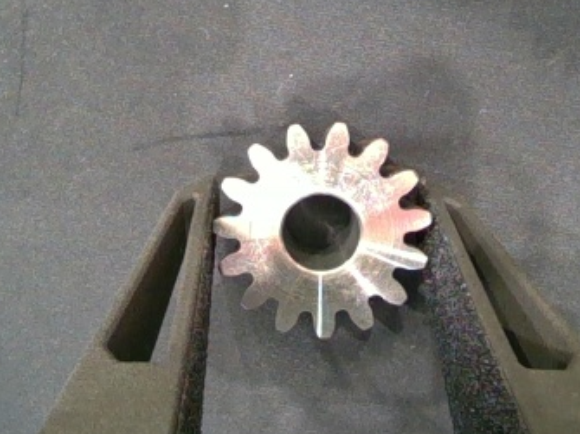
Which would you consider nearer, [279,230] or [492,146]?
[279,230]

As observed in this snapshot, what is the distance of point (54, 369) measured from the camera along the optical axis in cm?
14.0

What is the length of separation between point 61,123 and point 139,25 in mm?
30

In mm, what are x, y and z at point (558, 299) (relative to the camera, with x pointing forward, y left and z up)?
(139, -65, -20)

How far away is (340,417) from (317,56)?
89 mm

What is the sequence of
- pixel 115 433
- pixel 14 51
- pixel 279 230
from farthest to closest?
pixel 14 51, pixel 279 230, pixel 115 433

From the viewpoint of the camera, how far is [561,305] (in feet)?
0.458

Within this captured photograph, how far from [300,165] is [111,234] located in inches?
2.14

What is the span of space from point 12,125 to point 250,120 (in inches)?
2.24

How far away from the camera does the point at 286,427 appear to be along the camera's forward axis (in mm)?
143

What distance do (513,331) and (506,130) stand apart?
0.194ft

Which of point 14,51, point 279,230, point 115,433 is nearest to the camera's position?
point 115,433

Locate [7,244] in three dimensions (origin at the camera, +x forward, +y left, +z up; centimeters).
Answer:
(13.5, 7.0, -0.7)

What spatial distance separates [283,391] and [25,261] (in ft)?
0.235

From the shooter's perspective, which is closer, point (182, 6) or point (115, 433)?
point (115, 433)

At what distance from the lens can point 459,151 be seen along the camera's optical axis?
0.438 ft

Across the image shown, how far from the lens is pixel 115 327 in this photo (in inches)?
3.15

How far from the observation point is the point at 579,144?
0.440ft

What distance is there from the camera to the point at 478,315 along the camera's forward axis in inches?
3.42

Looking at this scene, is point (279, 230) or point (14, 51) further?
point (14, 51)

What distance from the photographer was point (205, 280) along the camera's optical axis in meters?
0.098

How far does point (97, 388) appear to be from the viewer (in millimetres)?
71

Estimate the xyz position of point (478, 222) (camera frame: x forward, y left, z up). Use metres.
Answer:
(0.110, -0.036, -0.001)
